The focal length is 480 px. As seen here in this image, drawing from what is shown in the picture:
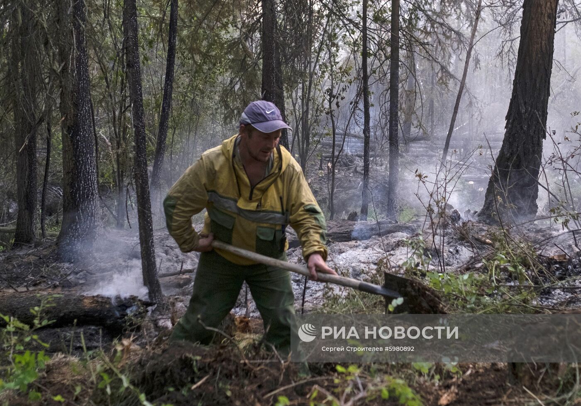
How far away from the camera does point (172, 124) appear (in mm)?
14031

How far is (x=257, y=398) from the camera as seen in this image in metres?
2.76

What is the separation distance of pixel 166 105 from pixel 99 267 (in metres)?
4.09

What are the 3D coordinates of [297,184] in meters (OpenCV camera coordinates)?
(0.05, -0.14, 3.55)

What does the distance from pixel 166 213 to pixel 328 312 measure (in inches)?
72.0

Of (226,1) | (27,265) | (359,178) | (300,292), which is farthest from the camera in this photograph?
(359,178)

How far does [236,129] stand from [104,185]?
5620 millimetres

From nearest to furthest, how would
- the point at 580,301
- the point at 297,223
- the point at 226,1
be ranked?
the point at 297,223 → the point at 580,301 → the point at 226,1

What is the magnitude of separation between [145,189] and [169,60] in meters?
5.36

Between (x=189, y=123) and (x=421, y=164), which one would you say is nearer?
(x=189, y=123)

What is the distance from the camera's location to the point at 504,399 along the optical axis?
8.52 ft

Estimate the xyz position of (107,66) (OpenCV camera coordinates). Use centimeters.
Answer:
(-289, -215, 756)

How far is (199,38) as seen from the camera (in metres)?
10.3

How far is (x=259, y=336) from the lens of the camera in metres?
4.09

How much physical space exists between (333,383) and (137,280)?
422cm

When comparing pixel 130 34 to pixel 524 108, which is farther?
pixel 524 108

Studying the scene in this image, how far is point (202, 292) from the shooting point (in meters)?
3.61

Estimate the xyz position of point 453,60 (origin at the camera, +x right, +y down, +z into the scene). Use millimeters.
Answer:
(14495, -12634, 42469)

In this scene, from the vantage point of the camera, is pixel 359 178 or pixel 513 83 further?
pixel 359 178

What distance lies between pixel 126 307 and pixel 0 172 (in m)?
9.00

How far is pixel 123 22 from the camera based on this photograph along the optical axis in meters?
5.36

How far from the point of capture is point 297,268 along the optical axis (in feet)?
10.7

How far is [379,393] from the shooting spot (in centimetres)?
250
